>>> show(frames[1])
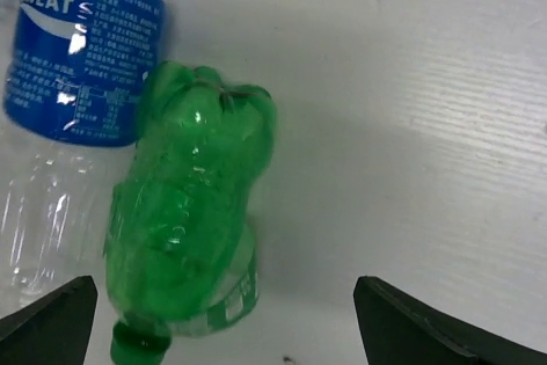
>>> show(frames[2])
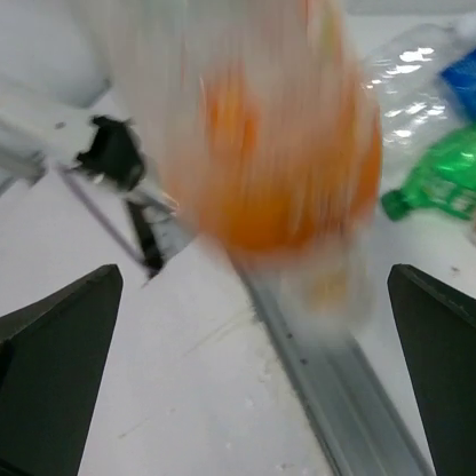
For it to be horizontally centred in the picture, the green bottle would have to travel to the left.
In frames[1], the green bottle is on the left.
